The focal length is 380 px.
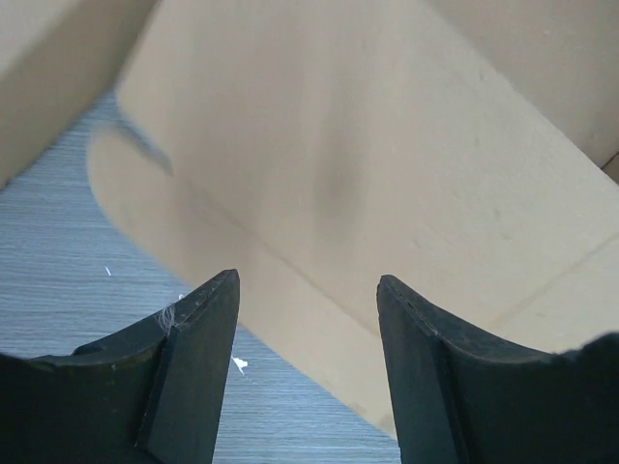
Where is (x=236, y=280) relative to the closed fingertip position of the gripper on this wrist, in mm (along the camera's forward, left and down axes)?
(-3, 26, 1)

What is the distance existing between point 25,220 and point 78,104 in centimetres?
9.5

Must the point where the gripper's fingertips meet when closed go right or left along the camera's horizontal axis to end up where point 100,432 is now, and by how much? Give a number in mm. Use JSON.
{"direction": "left", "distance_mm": 30}

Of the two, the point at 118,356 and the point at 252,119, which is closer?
the point at 118,356

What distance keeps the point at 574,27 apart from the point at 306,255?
0.822ft

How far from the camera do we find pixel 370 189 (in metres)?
0.251

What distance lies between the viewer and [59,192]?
0.892 feet

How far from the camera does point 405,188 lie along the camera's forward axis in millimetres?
246

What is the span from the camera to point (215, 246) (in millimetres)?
273

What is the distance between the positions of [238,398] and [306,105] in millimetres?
226

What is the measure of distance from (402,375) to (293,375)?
0.678 feet

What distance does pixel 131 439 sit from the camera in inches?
2.63

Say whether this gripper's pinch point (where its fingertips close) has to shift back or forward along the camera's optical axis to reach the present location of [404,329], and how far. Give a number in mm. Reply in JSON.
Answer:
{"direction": "back", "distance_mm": 44}

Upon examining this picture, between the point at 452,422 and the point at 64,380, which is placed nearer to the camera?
the point at 64,380

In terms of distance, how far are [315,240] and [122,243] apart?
0.470ft

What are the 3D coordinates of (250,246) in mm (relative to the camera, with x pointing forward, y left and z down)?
(273, 43, 9)

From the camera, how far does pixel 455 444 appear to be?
72mm

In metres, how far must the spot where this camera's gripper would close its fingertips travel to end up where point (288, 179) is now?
0.125

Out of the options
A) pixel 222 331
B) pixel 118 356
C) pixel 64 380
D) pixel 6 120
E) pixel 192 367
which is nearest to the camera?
pixel 64 380

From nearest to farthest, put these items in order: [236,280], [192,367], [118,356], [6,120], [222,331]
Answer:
[118,356], [192,367], [222,331], [236,280], [6,120]

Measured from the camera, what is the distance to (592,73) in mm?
271

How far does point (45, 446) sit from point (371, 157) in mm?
227

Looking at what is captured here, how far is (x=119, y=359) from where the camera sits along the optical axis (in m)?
0.063

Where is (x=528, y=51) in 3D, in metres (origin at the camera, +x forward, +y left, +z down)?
(0.269, -0.157, -0.131)

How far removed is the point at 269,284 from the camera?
277 millimetres

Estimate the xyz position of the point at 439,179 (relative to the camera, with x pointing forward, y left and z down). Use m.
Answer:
(0.241, -0.082, -0.035)

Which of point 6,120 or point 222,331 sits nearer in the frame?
point 222,331
